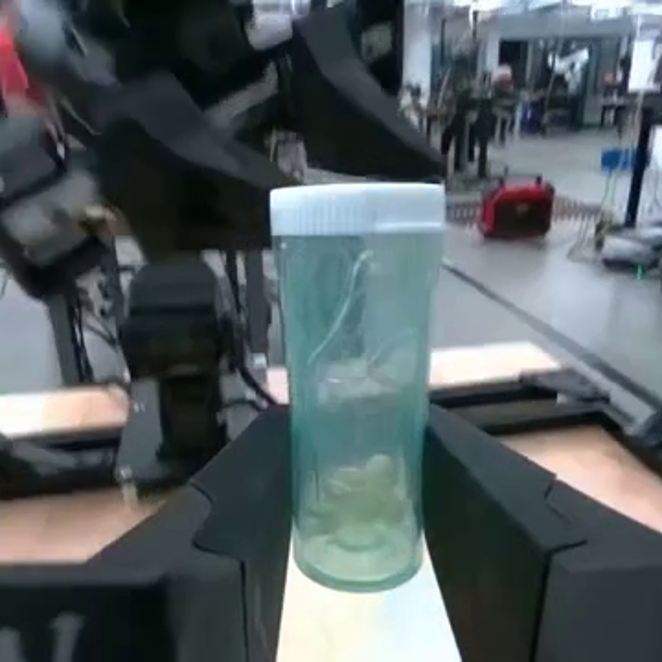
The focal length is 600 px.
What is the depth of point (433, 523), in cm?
9.6
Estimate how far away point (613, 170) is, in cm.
487.5
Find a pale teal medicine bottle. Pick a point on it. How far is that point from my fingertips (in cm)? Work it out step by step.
Where the fingertips would meet: at (364, 434), depth ~ 10.9 cm
Pale teal medicine bottle: at (355, 368), depth ~ 8.8 cm
Forward = object depth - fingertip depth = 8.8 - 10.9 = -2.1 cm
Right of the fingertips ~ -0.3 cm
Down from the fingertips ~ -1.3 cm
Total distance = sqrt(forward**2 + right**2 + down**2) = sqrt((-2.1)**2 + (-0.3)**2 + (-1.3)**2) = 2.5 cm
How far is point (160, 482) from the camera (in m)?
0.468
